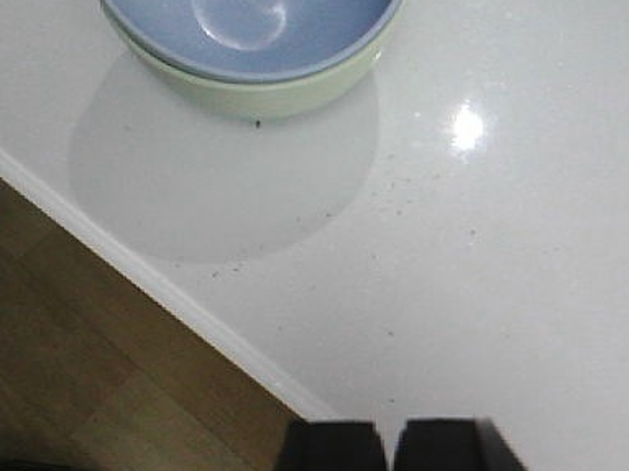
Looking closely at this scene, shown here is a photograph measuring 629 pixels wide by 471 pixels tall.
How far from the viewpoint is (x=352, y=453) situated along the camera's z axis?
0.102 metres

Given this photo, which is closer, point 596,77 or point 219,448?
point 596,77

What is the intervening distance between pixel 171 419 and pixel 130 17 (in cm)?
91.0

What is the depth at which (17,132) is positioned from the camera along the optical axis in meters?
0.391

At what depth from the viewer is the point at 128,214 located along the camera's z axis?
1.223 ft

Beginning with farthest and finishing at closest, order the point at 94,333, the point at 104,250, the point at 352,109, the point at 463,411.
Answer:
the point at 94,333 > the point at 352,109 > the point at 104,250 > the point at 463,411

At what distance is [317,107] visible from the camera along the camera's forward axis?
36.8cm

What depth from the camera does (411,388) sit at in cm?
33.7

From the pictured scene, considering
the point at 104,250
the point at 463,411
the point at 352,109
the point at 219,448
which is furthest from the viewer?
the point at 219,448

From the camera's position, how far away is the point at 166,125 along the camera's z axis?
0.392 m

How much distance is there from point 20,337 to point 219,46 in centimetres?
96.2

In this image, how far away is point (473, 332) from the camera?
346mm

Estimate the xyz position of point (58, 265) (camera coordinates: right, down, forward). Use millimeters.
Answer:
(-391, 46, 1279)

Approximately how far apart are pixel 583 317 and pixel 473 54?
0.478 feet

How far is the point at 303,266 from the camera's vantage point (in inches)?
14.20

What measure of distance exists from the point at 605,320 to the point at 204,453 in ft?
2.952

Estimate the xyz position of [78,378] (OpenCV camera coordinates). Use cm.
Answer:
(-34.4, 20.9, 120.9)

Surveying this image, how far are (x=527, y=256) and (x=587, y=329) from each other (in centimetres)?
4.1

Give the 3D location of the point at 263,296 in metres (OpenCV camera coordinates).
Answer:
(-0.022, 0.027, 0.355)

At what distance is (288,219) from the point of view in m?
0.370

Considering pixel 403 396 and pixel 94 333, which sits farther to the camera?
pixel 94 333

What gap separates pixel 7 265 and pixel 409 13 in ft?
3.341

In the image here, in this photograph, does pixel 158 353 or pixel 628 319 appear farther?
pixel 158 353
